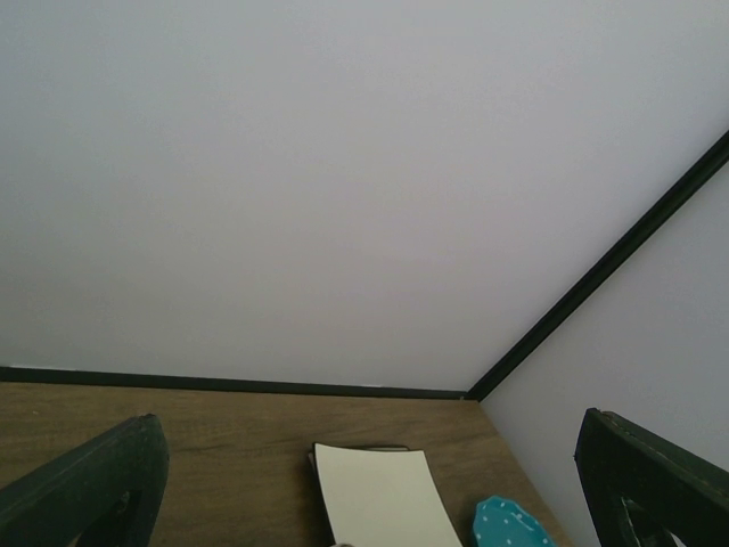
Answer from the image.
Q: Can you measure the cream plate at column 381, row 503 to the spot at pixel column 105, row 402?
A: About 37.5 cm
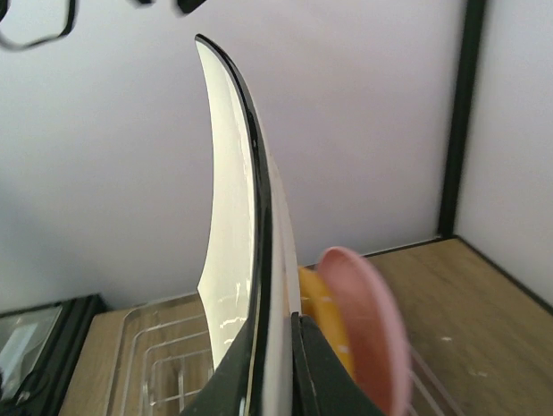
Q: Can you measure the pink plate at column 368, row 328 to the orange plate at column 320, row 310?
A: About 5.1 cm
